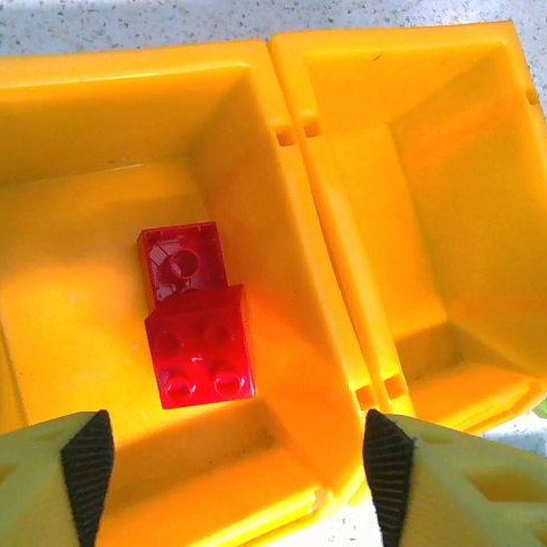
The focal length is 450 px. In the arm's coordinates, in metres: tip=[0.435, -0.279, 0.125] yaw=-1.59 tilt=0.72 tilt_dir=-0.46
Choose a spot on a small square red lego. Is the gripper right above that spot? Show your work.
Small square red lego: at (195, 329)
Spot straight below the gripper: (175, 403)
Offset right in the image ≈ 0.005 m
Offset up in the image ≈ 0.024 m
Image right, in the arm's axes = (cos(yaw), sin(yaw)) = (cos(-1.59), sin(-1.59)) = (-0.019, -1.000)
Image up, in the arm's axes = (-sin(yaw), cos(yaw)) = (1.000, -0.019)
Move = offset right · image right + offset up · image up = 0.005 · (-0.019, -1.000) + 0.024 · (1.000, -0.019) = (0.024, -0.005) m
Goal = tip + move = (0.435, -0.279) + (0.024, -0.005) = (0.459, -0.284) m
Length of the move = √(0.024² + (-0.005)²) = 0.025 m
Lined up (within 0.02 m)? 0.025 ≥ 0.02, so no
